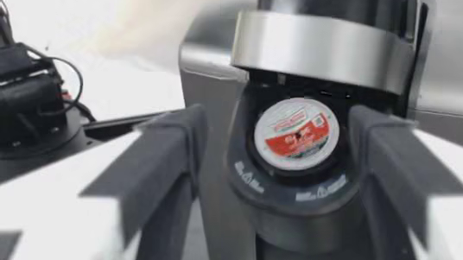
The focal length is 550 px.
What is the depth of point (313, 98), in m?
0.320
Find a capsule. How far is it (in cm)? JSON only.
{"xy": [294, 132], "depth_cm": 30.4}
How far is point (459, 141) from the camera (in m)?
0.370
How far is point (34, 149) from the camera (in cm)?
62.6
